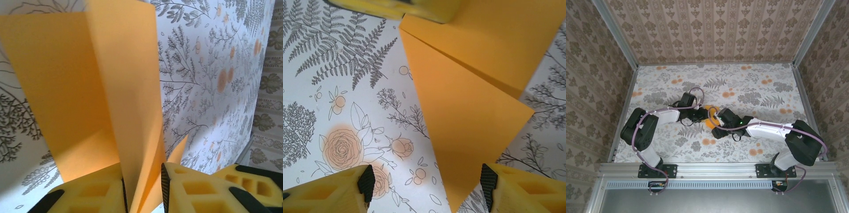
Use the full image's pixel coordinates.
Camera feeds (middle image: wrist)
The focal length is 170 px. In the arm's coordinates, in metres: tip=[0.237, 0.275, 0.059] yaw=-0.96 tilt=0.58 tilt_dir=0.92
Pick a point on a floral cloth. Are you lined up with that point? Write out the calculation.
Floral cloth: at (340, 80)
Going straight down, the gripper lands at: (438, 157)
Gap right in the picture ≈ -0.091 m
Gap up in the picture ≈ 0.069 m
Picture right, in the arm's axes = (cos(yaw), sin(yaw)) = (cos(-0.96), sin(-0.96)) = (0.574, -0.819)
Picture up, in the arm's axes = (-sin(yaw), cos(yaw)) = (0.819, 0.574)
Move = gap right × picture right + gap up × picture up = -0.091 × (0.574, -0.819) + 0.069 × (0.819, 0.574) = (0.004, 0.114) m
New position = tip + move = (0.237, 0.275) + (0.004, 0.114) = (0.241, 0.389) m
Distance to move = √(0.004² + 0.114²) = 0.114 m
Lined up (within 0.02 m)? 0.114 ≥ 0.02, so no
